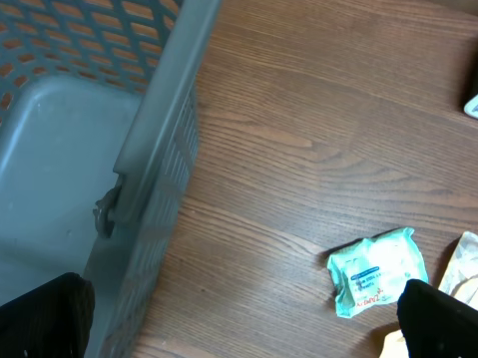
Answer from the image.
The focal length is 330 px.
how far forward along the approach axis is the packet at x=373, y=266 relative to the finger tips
about 21.5 centimetres
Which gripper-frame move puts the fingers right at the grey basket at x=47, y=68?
23.2 centimetres left, then 2.3 centimetres up, then 33.0 centimetres forward
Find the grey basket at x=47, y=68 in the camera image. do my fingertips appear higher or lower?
lower
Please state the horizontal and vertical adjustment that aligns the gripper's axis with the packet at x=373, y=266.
14.9 centimetres right, then 17.8 centimetres down
